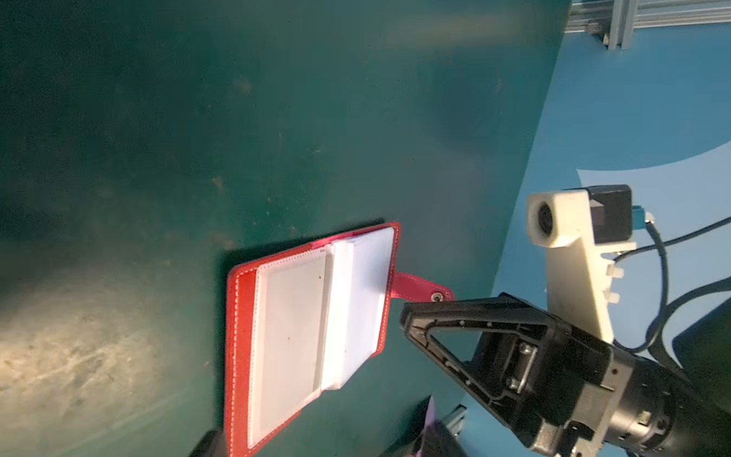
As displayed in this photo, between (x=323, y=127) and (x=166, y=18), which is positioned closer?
(x=166, y=18)

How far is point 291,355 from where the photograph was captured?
0.203 metres

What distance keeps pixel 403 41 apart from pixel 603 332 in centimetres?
19.3

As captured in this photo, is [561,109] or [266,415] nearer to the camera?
[266,415]

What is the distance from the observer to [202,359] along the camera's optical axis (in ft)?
0.511

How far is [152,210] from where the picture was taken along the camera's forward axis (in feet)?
0.394

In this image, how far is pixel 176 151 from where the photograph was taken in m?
0.122

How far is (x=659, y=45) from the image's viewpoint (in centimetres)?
62.3

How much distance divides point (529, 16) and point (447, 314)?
15.35 inches

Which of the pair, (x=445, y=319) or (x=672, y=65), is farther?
(x=672, y=65)

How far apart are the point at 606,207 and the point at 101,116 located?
23.9cm

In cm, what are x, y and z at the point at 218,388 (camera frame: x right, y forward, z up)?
(-7.1, 16.8, -7.1)

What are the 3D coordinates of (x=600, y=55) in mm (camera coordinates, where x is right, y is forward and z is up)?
(389, 652, 274)

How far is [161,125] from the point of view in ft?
0.377

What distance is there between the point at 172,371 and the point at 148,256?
50 millimetres

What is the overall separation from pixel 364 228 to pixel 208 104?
0.135 meters

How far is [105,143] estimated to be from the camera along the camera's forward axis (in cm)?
10.2

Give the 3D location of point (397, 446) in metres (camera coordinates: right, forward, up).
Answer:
(0.033, 0.429, -0.232)

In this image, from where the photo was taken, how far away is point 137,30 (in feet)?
0.335

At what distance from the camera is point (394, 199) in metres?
0.273

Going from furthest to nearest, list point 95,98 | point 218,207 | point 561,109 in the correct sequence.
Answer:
1. point 561,109
2. point 218,207
3. point 95,98

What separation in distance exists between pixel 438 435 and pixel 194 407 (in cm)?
12.5

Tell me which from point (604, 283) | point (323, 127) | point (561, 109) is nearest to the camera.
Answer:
point (323, 127)
